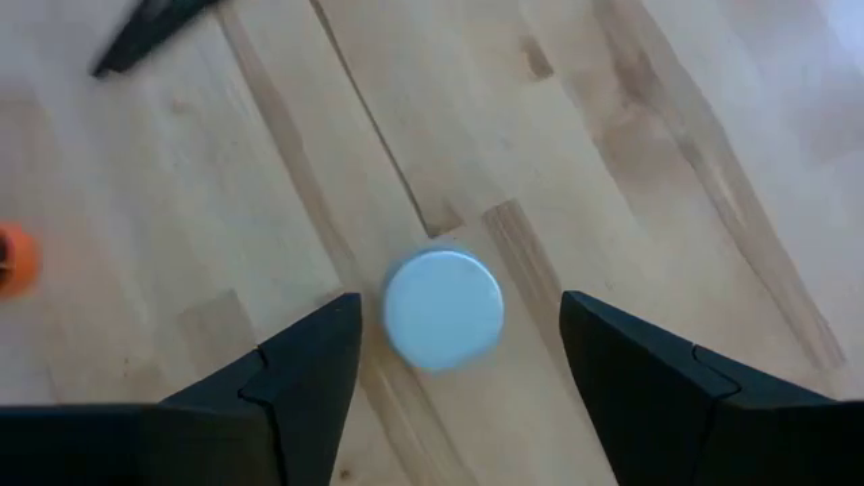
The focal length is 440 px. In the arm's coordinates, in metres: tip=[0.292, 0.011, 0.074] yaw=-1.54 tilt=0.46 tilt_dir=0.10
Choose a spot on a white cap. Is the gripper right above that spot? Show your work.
White cap: pixel (443, 308)
Going straight down, the gripper lands at: (472, 314)
Gap right in the image ≈ -0.007 m
Gap up in the image ≈ 0.002 m
Image right, in the arm's axes = (cos(yaw), sin(yaw)) = (cos(-1.54), sin(-1.54)) = (0.031, -1.000)
Image up, in the arm's axes = (-sin(yaw), cos(yaw)) = (1.000, 0.031)
Move = gap right * image right + gap up * image up = -0.007 * (0.031, -1.000) + 0.002 * (1.000, 0.031) = (0.002, 0.007) m
Goal = tip + move = (0.292, 0.011) + (0.002, 0.007) = (0.294, 0.018) m
Length of the move = sqrt(0.002^2 + 0.007^2) = 0.007 m
Lined up (within 0.02 m)? 0.007 < 0.02, so yes
